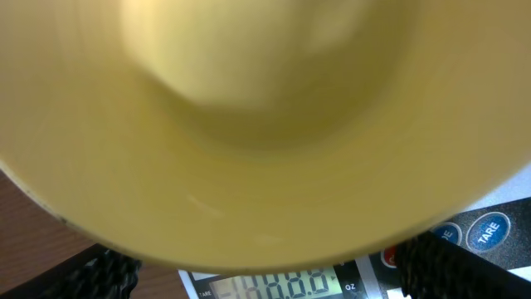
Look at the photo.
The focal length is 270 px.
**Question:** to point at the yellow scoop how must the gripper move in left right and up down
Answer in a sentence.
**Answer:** Centering the claw on the yellow scoop means moving it 0.4 cm left and 3.9 cm up.

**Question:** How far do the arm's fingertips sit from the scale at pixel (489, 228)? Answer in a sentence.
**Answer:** Right now, the scale is 7.6 cm from the gripper tips.

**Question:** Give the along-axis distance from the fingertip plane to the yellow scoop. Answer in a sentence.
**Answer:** In the gripper's forward direction, the gap from the tips to the yellow scoop measures 0.5 cm.

